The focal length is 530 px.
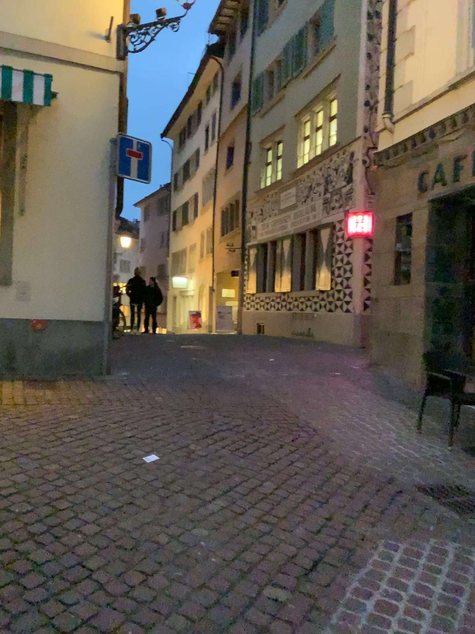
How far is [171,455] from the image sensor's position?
3.88 m

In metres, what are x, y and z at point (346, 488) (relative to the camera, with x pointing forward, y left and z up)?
(3.62, -0.76, -1.22)

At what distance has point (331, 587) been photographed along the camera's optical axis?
2408 mm

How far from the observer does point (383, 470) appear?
159 inches

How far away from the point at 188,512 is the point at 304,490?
88cm

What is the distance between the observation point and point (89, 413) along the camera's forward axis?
4.72 meters

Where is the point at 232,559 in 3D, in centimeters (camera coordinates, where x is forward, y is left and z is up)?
(257, 2, -122)

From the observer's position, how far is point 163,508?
302cm

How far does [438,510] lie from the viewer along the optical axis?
134 inches

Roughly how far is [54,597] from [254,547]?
3.30 ft

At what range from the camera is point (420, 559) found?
8.91 feet

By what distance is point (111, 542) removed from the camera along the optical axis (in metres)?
2.59

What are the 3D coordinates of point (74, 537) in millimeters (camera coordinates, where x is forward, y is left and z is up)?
(2602, 804, -1125)

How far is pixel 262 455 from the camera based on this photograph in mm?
4078
